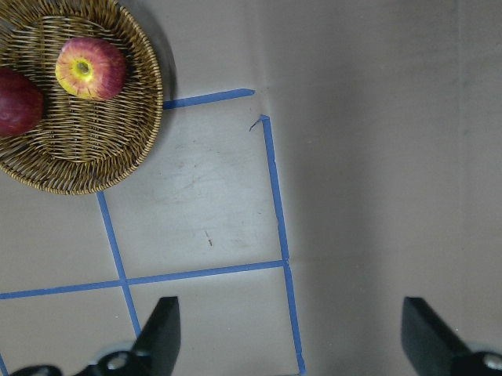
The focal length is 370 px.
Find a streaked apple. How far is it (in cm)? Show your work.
Pixel: (91, 66)
Edges: (87, 99), (94, 38)
Span in the image = sqrt((94 - 87)**2 + (99 - 38)**2) = 61 px
Actual span ~ 6.5 cm
Distance from the camera = focal length * actual span / span in the image = 370 * 6.5 / 61 = 39.4 cm
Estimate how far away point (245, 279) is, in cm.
53.2
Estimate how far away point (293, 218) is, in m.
0.502
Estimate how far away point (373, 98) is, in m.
0.453
